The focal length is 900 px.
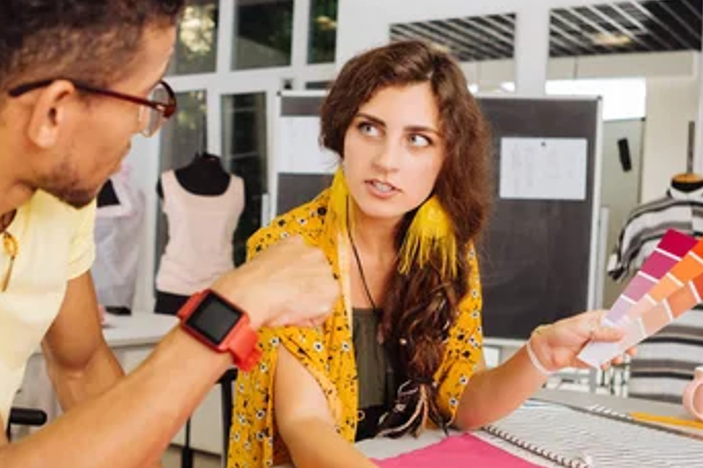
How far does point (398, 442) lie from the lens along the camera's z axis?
1470mm

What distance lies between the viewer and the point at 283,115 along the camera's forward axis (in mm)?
4648

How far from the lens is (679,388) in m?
4.01

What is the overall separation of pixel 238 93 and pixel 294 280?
5.53 metres

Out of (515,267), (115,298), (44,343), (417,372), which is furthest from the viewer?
(115,298)

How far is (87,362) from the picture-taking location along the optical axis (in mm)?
1386

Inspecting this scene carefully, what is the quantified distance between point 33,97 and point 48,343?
563 millimetres

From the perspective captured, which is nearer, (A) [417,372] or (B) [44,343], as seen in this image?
(B) [44,343]

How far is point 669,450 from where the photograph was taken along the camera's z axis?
4.67ft

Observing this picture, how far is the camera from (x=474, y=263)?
181cm

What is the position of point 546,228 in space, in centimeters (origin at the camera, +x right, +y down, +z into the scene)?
(87, -2, 419)

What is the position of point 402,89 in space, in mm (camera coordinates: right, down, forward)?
(94, -271, 1709)

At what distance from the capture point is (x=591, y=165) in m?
4.19

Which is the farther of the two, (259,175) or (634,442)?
(259,175)

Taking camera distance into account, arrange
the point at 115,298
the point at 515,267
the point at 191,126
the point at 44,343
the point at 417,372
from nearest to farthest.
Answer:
1. the point at 44,343
2. the point at 417,372
3. the point at 515,267
4. the point at 115,298
5. the point at 191,126

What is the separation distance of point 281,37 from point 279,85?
1.12 ft

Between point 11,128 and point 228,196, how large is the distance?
4.34 meters

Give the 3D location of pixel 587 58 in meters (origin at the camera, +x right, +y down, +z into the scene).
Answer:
(1.20, -0.90, 4.79)

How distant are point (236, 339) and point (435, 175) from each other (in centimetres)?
93

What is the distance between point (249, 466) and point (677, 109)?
3.56m

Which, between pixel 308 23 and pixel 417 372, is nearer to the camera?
pixel 417 372

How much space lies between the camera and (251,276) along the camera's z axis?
97 centimetres

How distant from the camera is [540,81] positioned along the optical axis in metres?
4.78
